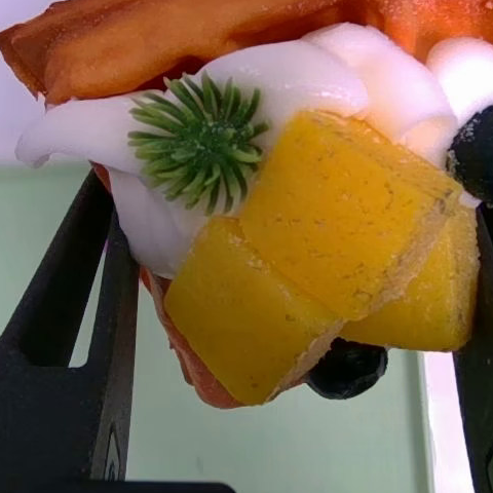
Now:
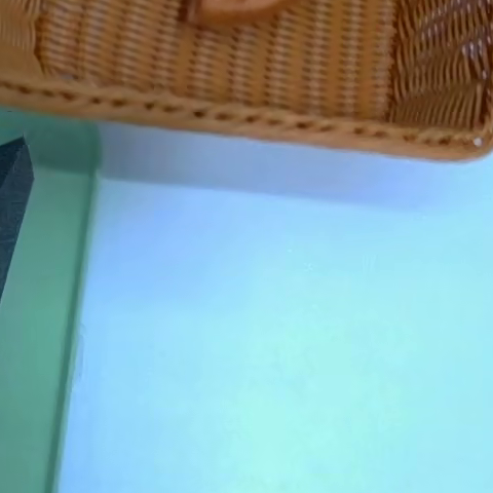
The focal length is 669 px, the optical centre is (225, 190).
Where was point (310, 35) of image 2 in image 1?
out of view
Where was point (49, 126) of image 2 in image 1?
hidden
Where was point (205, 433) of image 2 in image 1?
out of view
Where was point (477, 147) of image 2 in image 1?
out of view
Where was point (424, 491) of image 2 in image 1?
out of view
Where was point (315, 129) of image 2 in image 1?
out of view
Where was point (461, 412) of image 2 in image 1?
out of view
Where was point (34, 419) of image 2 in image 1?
out of view
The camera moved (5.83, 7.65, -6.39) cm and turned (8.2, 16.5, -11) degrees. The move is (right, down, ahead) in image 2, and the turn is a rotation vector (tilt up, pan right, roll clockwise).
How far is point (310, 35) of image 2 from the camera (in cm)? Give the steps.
Same point in image 1: out of view, so can't triangulate
Depth by eye ≈ 42.6 cm
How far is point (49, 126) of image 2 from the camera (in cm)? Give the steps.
Same point in image 1: hidden, so can't triangulate
Depth by eye ≈ 39.3 cm
